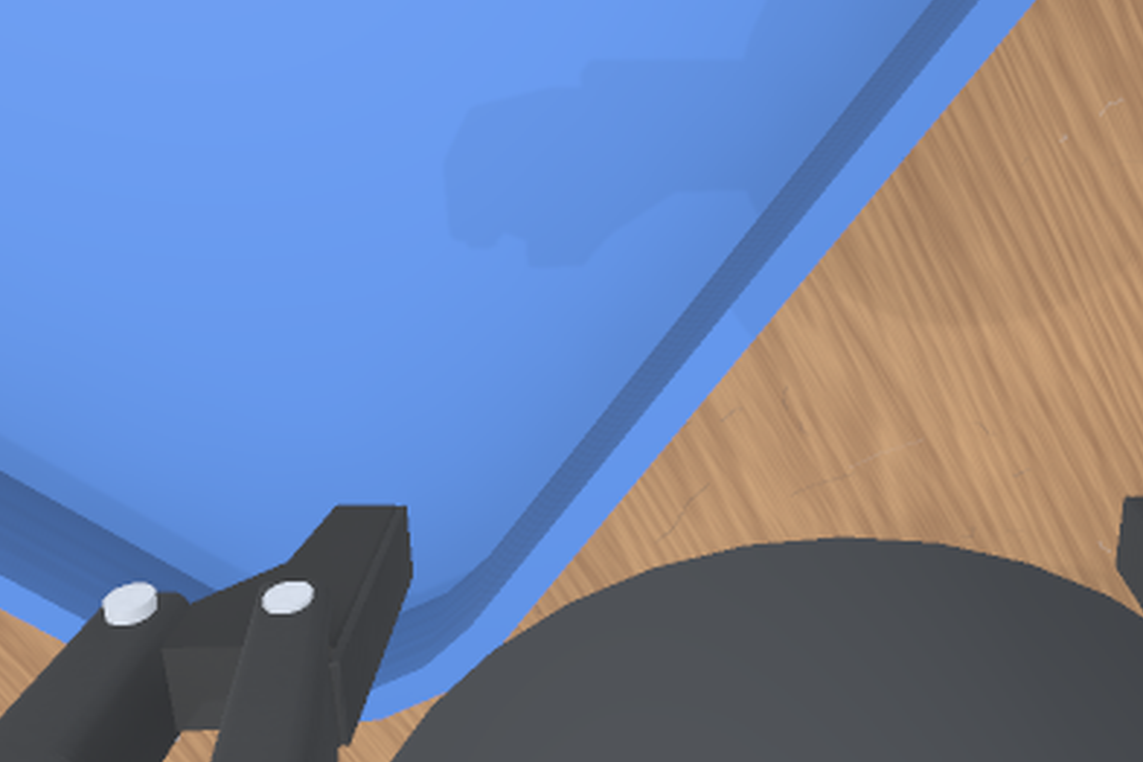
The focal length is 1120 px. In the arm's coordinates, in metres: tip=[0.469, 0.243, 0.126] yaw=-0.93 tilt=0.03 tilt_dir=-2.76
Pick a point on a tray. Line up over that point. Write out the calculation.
Tray: pixel (394, 13)
Where the gripper would land: (740, 327)
Gap right in the image: about -0.052 m
Gap up in the image: about 0.052 m
Image right, in the arm's axes = (cos(yaw), sin(yaw)) = (cos(-0.93), sin(-0.93)) = (0.598, -0.802)
Image up, in the arm's axes = (-sin(yaw), cos(yaw)) = (0.802, 0.598)
Move = gap right * image right + gap up * image up = -0.052 * (0.598, -0.802) + 0.052 * (0.802, 0.598) = (0.011, 0.073) m
New position = tip + move = (0.469, 0.243) + (0.011, 0.073) = (0.480, 0.316) m
Distance to move = sqrt(0.011^2 + 0.073^2) = 0.074 m
Lined up to begin with (within 0.02 m)? 0.074 >= 0.02, so no
